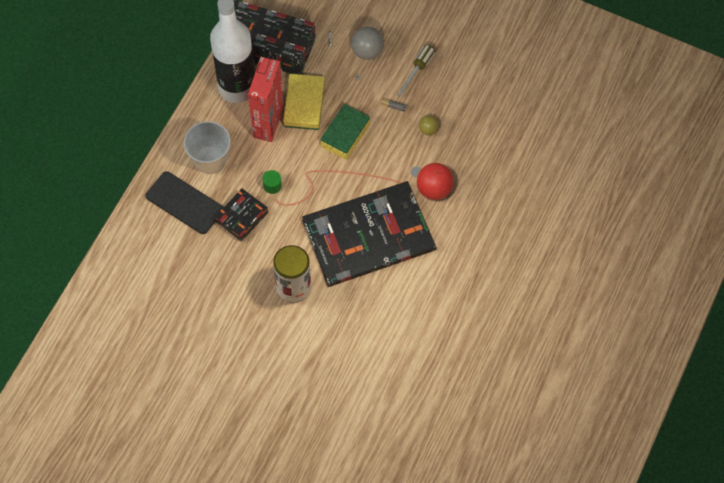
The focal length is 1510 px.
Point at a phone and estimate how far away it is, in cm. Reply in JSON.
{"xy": [184, 202], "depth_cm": 290.0}
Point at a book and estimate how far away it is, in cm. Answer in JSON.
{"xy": [368, 233], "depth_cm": 286.6}
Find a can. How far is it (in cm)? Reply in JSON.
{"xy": [292, 273], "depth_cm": 271.8}
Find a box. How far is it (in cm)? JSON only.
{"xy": [266, 99], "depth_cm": 280.6}
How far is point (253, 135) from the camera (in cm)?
295.6
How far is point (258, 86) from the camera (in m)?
2.81
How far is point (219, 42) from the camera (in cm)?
281.7
